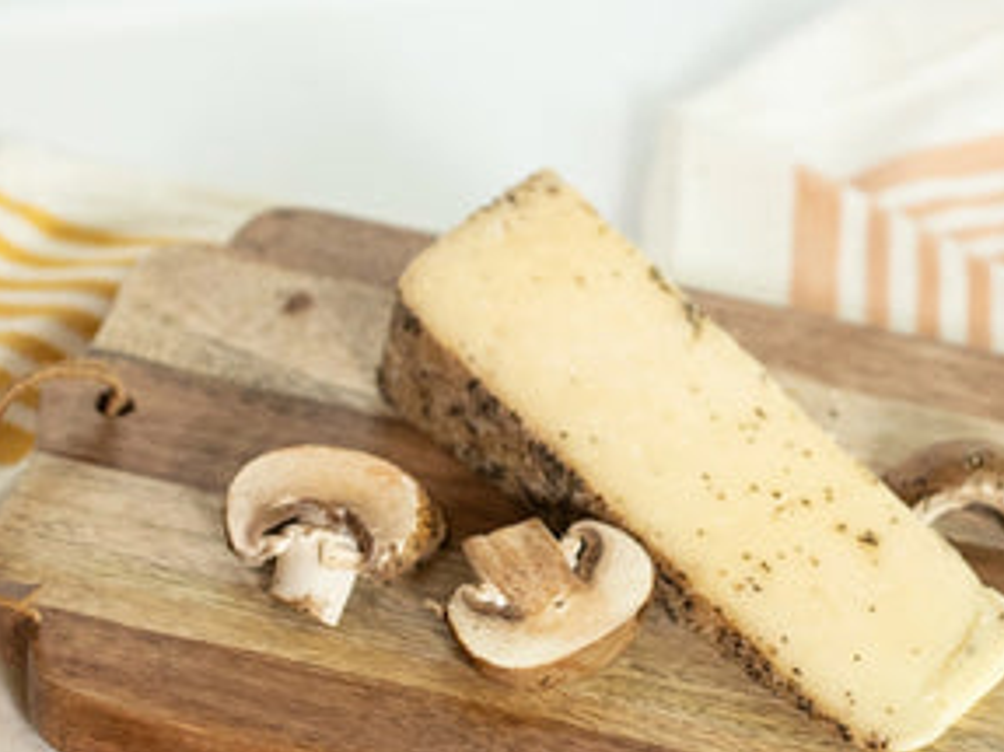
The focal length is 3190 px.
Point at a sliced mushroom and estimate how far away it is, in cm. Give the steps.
Position in the image: (327, 522)
Edge pixels: (225, 515), (442, 529)
Size in the image = sqrt((442 - 225)**2 + (529 - 515)**2) = 217 px
True size ~ 4.4 cm
Depth = focal length * true size / size in the image = 3190 * 4.4 / 217 = 64.7 cm
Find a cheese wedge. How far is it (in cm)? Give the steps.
Position in the image: (690, 466)
Edge pixels: (425, 250), (977, 697)
Size in the image = sqrt((977 - 425)**2 + (697 - 250)**2) = 710 px
True size ~ 14.5 cm
Depth = focal length * true size / size in the image = 3190 * 14.5 / 710 = 65.1 cm
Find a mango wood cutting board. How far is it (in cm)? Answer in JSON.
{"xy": [669, 715], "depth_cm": 62.8}
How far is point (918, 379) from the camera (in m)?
0.709
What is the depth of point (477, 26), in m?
0.837
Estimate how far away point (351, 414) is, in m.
0.688
